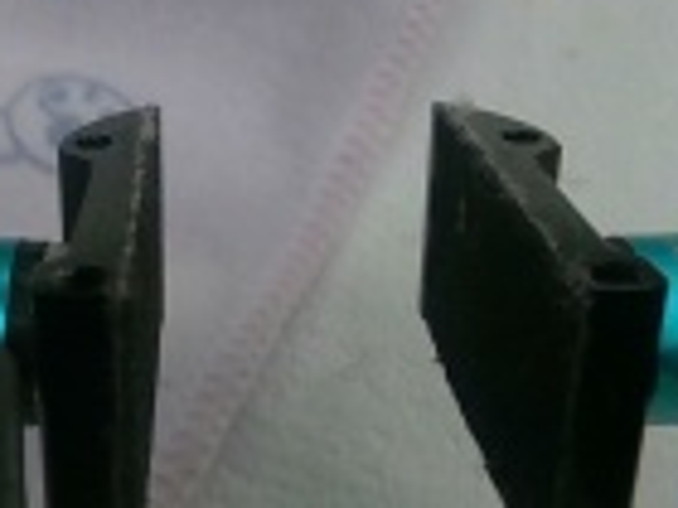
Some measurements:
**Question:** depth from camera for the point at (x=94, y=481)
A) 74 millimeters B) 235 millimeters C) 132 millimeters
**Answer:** A)

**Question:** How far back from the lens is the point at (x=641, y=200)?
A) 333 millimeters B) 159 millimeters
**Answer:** B)

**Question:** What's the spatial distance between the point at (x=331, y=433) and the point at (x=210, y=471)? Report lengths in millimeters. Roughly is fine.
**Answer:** 16 millimeters

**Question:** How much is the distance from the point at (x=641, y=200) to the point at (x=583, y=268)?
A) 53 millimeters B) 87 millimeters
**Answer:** B)

